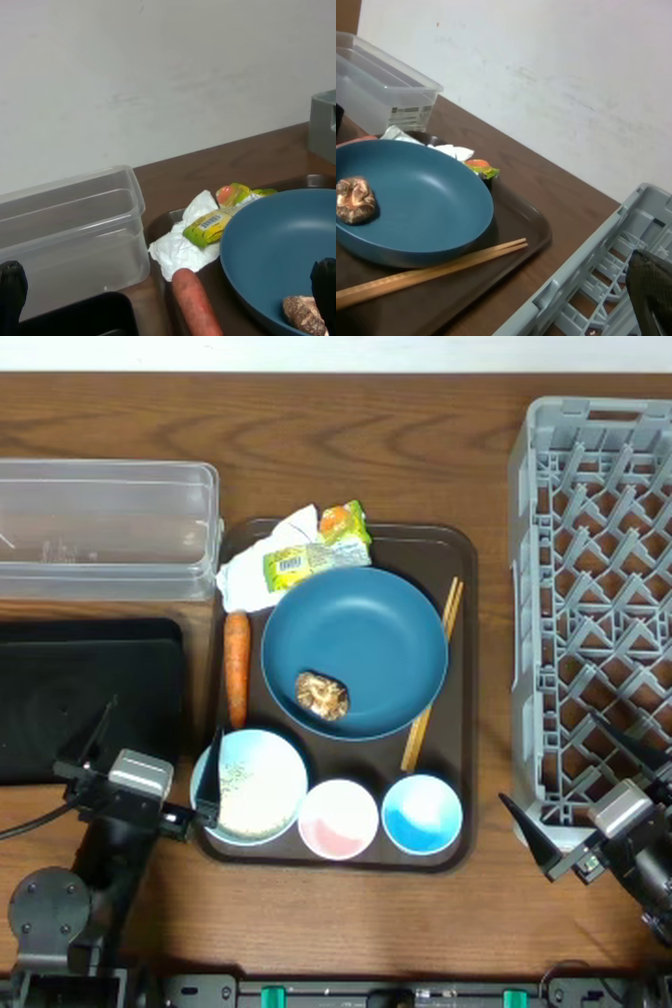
Q: what's the real distance the surface at (347, 281) to the scrap seen at (355, 198)
Measure in centimetres.
A: 9.5 cm
Q: Along the optical axis, what's the offset from the scrap seen at (355, 198) to the surface at (633, 102)? Measure in centimetres.
A: 25.1 cm
Q: Determine whether the surface at (569, 98) is positioned farther from the camera than the surface at (420, 220). Return a boolean.
A: true
Q: Please tell me the depth of the surface at (441, 26) as seen from the camera. Measure in centimetres.
A: 75.8 cm
Q: Check which of the surface at (440, 55) and the surface at (347, 281) is farther from the camera.
A: the surface at (440, 55)
Q: How far is it from the surface at (420, 220) over to the surface at (441, 26)? Measure in centimetres.
A: 58.8 cm
